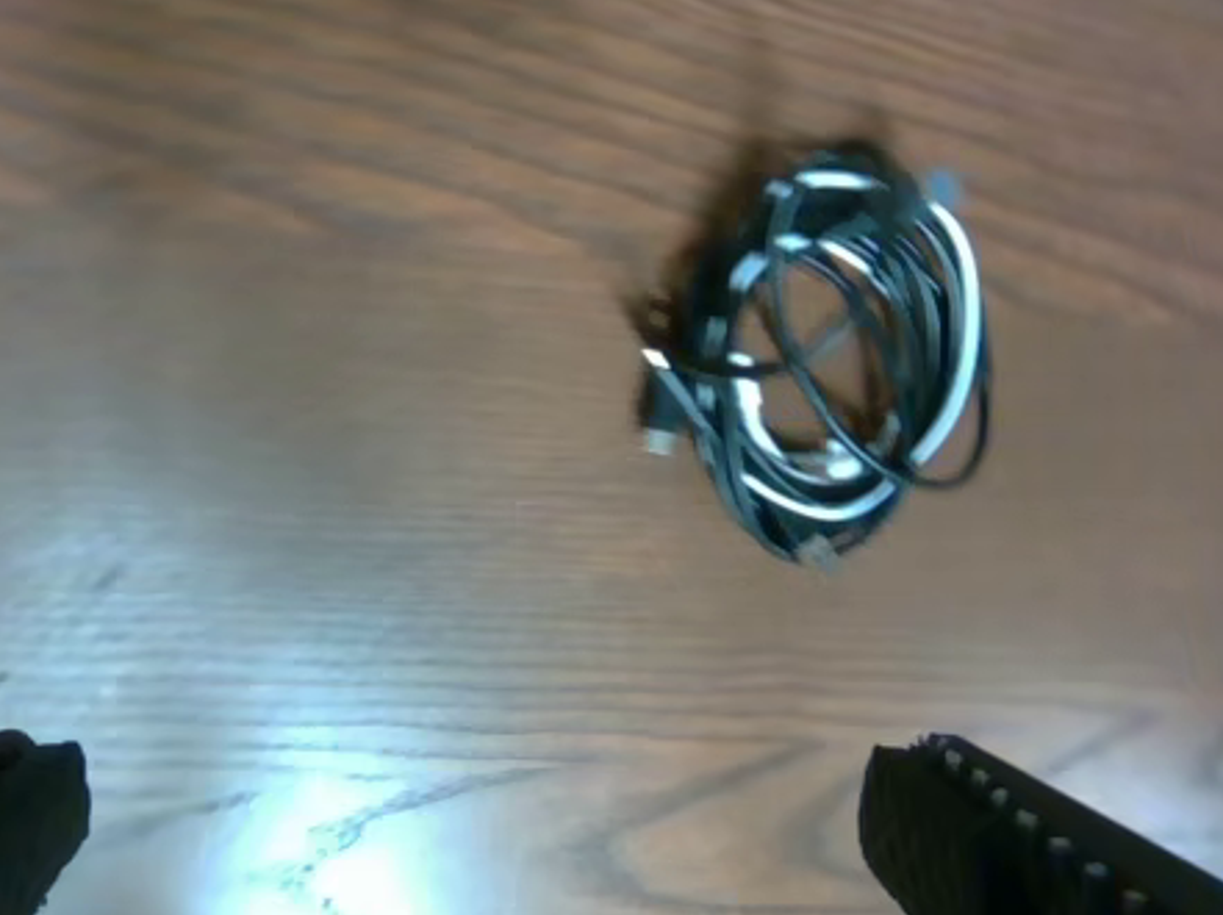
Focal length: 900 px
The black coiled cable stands 0.031 m high.
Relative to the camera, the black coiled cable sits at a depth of 0.312 m.
